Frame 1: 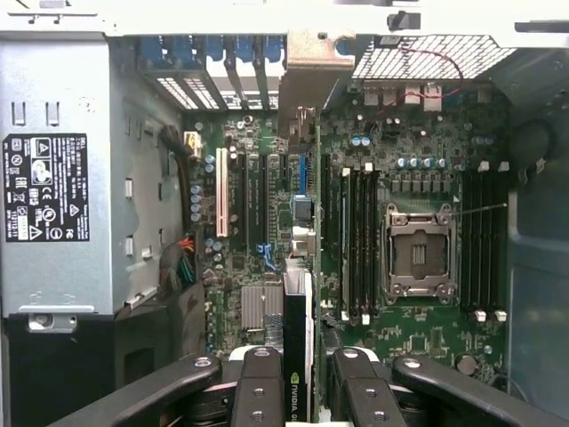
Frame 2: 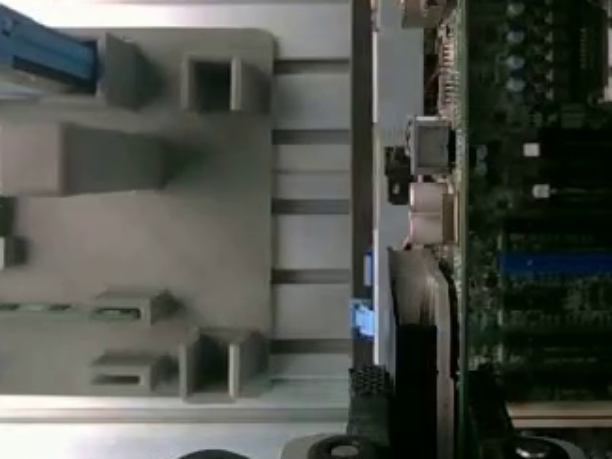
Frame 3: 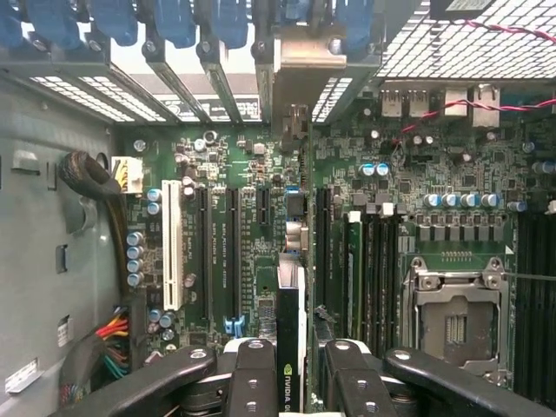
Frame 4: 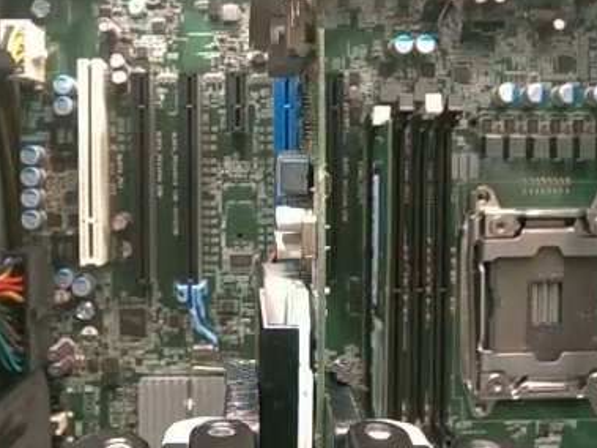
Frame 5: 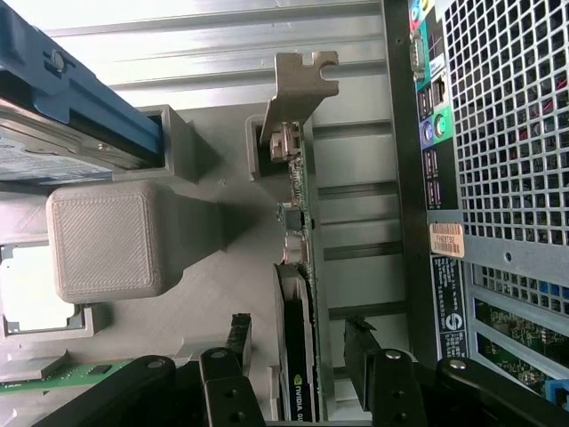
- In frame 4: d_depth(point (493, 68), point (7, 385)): 46 millimeters
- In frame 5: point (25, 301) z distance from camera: 205 millimeters
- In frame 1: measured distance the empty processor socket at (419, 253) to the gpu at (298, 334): 267 millimeters
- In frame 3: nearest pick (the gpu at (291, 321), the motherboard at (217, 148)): the gpu
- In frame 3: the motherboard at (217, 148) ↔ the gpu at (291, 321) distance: 149 millimeters
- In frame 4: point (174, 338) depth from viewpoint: 273 millimeters
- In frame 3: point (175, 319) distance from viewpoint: 238 millimeters
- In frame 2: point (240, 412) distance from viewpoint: 441 millimeters
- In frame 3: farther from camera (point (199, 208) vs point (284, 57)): point (199, 208)
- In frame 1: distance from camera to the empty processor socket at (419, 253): 352 millimeters
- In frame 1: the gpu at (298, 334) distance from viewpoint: 120 millimeters
